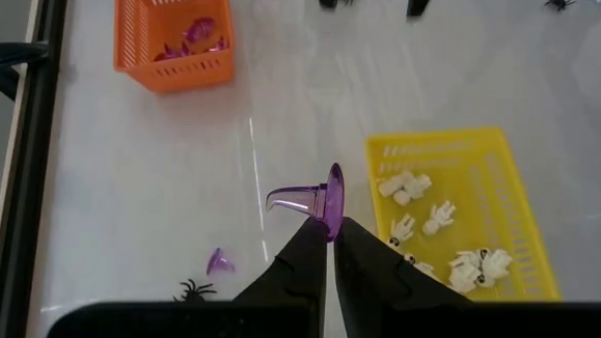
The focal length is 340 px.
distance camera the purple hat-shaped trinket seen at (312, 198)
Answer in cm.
10.1
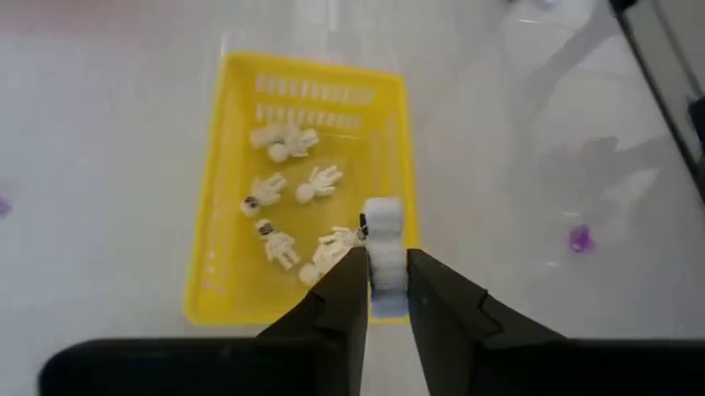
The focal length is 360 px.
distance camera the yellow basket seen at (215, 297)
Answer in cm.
17.5
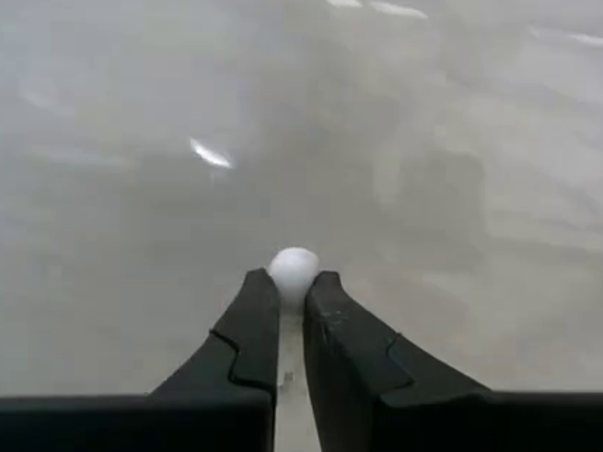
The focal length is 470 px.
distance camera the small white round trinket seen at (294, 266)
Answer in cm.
10.5
